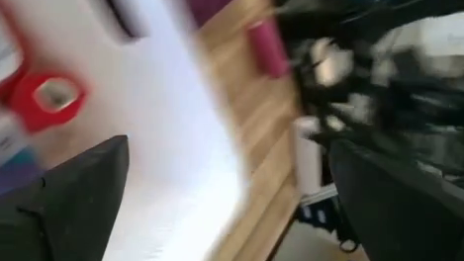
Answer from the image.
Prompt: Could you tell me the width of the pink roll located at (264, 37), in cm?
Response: 5.1cm

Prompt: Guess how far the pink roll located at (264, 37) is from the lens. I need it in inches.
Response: 21.3in

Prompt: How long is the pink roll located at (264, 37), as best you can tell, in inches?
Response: 4.2in

